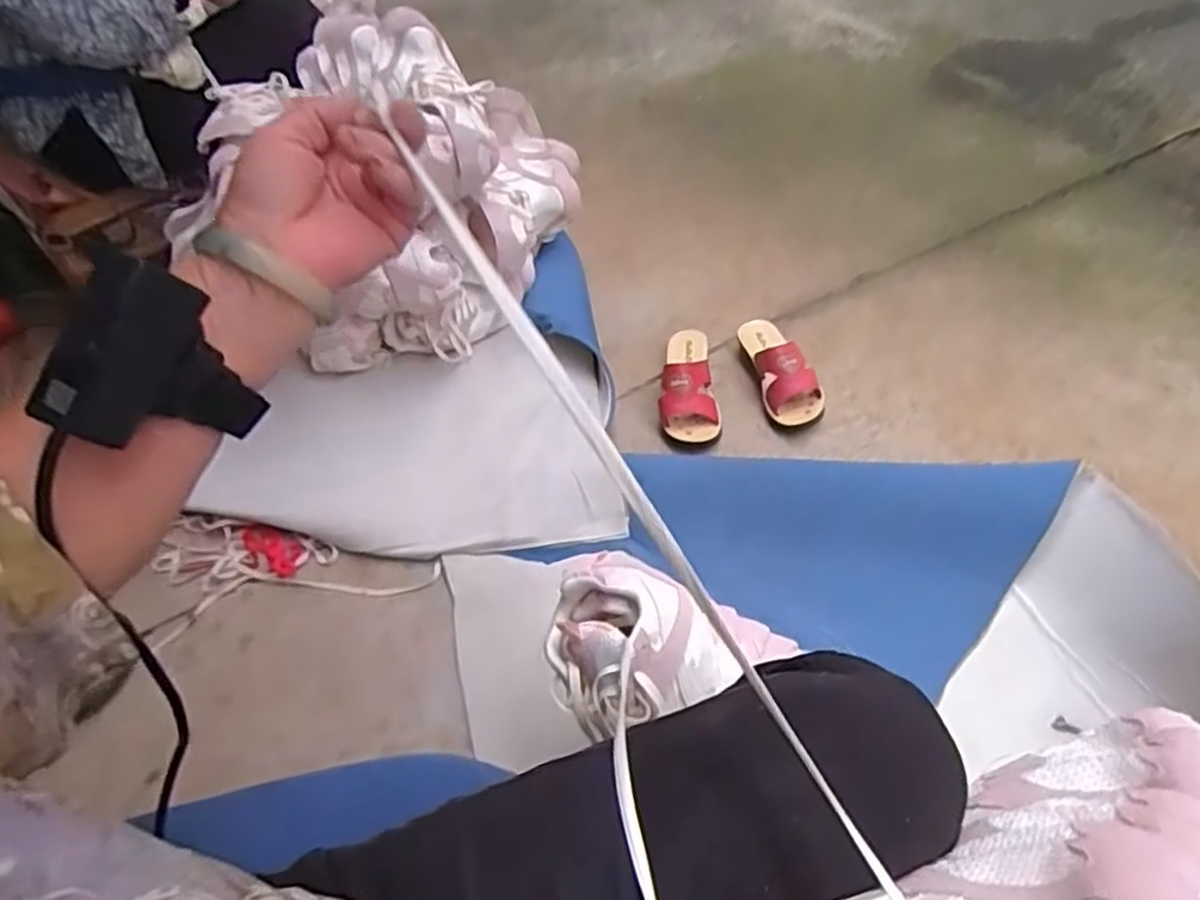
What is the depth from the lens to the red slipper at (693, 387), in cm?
113.4
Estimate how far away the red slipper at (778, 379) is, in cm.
112.8
